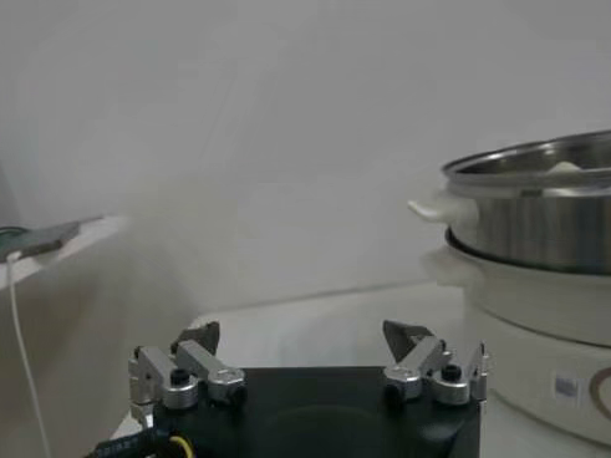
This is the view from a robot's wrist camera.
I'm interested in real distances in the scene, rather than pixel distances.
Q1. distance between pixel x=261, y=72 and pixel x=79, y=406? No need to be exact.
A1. I get 757 millimetres.

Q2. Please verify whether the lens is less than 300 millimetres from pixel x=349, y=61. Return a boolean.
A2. False

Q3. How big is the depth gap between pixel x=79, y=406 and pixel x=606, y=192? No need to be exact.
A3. 546 millimetres behind.

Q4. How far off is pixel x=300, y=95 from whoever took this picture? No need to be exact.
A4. 673 millimetres.

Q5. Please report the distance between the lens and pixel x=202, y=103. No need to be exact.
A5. Maybe 684 millimetres.

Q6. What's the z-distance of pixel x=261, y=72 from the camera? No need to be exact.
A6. Its depth is about 669 millimetres.

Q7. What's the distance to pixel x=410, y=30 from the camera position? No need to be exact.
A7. That's 645 millimetres.

